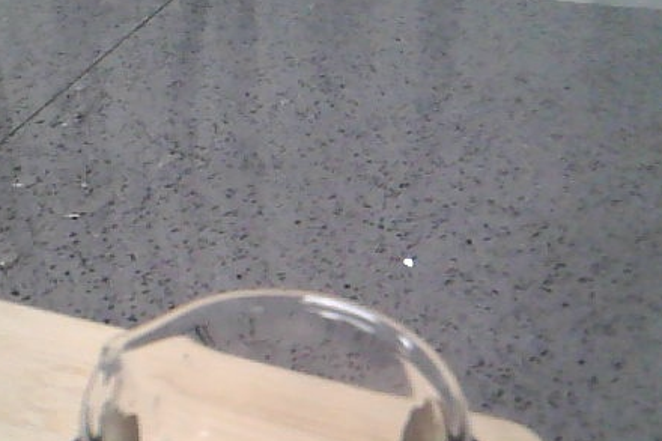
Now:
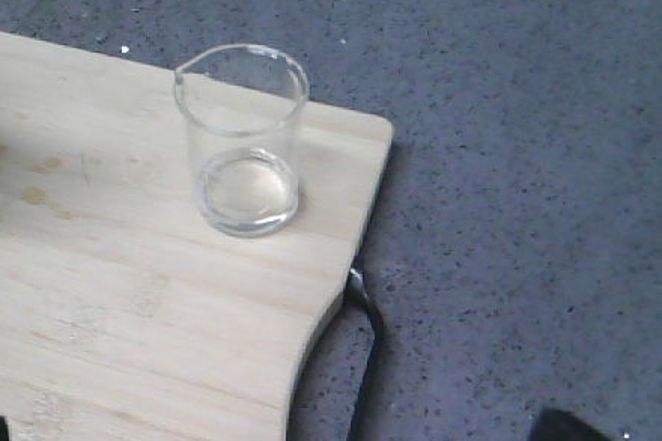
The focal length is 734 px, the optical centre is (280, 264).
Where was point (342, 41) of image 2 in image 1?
[407, 262]
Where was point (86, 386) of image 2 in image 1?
out of view
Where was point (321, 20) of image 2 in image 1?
[368, 228]
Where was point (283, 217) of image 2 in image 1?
out of view
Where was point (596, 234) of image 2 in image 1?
out of view
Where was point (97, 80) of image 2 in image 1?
out of view
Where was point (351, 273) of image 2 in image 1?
out of view
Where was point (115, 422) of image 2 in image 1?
out of view
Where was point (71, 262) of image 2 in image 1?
out of view
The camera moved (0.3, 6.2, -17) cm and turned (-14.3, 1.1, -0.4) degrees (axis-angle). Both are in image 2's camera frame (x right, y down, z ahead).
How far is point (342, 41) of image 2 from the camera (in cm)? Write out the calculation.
In image 1: (407, 262)
Lens distortion: small
With the camera's turn undone = (407, 262) rotated by (14.3, -1.1, 0.4) degrees = (397, 76)
Disparity in x = 397 - 342 = 55 px
Pixels from centre = 397 - 280 = 117 px
Depth = (focal length * move right - pixels from centre * move ahead) / disparity = (734 * 0.3 - 117 * (-17)) / 55 = (220.2 - (-1989)) / 55 = 2209.2 / 55 = 40.2 cm
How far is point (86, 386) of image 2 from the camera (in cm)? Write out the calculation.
In image 1: out of view, so can't triangulate
Depth: about 25.8 cm
